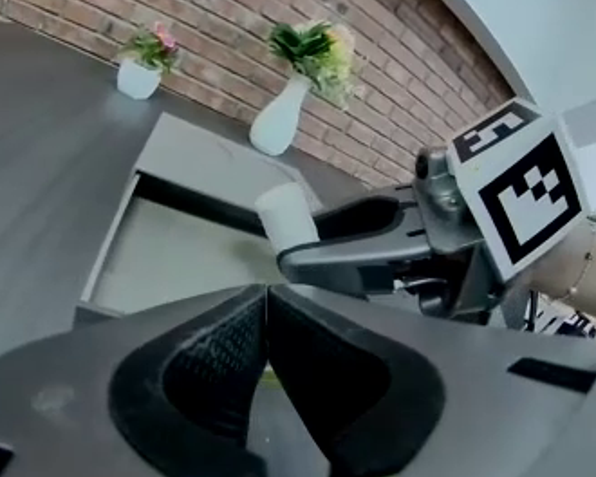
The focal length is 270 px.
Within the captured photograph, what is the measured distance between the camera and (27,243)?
5.51 inches

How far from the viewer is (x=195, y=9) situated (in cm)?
48.2

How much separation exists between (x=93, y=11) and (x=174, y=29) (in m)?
0.226

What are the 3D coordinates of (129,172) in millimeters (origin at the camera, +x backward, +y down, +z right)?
(-268, -66, -192)

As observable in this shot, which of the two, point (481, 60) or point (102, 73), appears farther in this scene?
point (481, 60)

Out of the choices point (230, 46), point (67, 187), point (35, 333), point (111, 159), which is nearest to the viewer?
point (35, 333)

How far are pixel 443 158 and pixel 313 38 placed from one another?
17.83 inches

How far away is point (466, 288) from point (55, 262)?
0.265 meters

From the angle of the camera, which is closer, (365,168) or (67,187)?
(67,187)

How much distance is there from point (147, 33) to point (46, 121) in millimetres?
299

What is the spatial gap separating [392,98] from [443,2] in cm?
38.8

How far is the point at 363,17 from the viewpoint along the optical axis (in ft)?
2.026

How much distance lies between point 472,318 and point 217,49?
0.737m

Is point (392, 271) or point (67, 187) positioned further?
point (67, 187)

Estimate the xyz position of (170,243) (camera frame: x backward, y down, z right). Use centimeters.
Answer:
(-22.6, 0.8, -10.9)

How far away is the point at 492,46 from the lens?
70.3 centimetres

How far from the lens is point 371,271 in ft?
0.557

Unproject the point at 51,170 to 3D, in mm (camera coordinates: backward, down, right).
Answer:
(-191, -48, -230)

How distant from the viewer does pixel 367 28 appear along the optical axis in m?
0.642

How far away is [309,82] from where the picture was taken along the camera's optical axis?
53.4 cm

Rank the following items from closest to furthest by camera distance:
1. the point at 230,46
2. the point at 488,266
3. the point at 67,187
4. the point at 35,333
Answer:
the point at 35,333 < the point at 488,266 < the point at 67,187 < the point at 230,46

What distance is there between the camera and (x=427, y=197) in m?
0.186

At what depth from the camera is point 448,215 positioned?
0.165 metres
